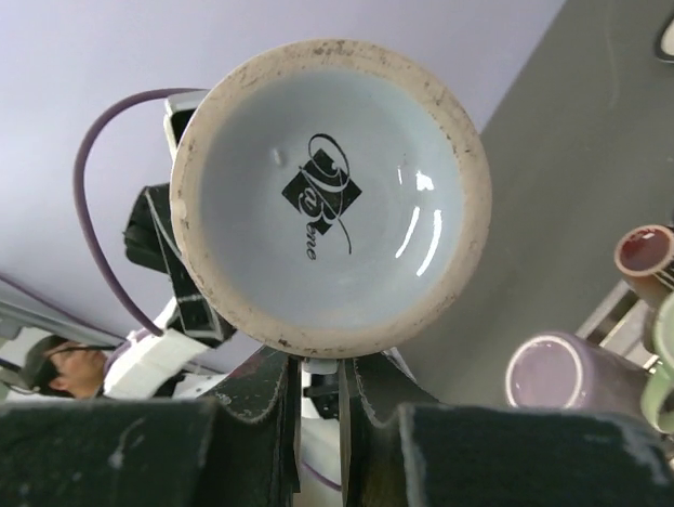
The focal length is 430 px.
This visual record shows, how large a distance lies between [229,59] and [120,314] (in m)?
0.498

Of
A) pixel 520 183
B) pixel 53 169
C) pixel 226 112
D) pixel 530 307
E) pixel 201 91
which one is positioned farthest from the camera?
pixel 53 169

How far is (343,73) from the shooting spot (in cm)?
8.0

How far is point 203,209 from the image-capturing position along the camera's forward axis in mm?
84

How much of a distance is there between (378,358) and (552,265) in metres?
0.450

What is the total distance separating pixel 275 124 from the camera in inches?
3.35

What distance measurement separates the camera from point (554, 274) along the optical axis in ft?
1.552

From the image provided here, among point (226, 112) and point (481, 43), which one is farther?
point (481, 43)

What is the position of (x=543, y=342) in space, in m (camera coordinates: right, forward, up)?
(0.171, 0.348, -0.074)

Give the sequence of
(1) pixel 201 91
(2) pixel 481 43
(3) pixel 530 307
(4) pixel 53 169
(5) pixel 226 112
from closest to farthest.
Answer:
(5) pixel 226 112
(1) pixel 201 91
(3) pixel 530 307
(4) pixel 53 169
(2) pixel 481 43

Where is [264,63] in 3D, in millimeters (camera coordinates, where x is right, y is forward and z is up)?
(-14, 79, 35)

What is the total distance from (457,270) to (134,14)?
2.320 ft

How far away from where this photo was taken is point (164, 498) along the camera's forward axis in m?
0.029

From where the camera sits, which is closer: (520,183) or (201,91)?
(201,91)

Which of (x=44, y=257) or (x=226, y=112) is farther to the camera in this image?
(x=44, y=257)

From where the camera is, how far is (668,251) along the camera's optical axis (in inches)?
11.47

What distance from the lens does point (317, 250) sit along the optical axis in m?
0.092

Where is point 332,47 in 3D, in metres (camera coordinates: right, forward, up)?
(-0.001, 0.079, 0.038)

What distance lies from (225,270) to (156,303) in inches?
30.65

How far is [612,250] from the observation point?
1.390 feet

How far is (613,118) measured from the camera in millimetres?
496

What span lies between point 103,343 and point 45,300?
0.126 m

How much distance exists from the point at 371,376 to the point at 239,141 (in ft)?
0.179
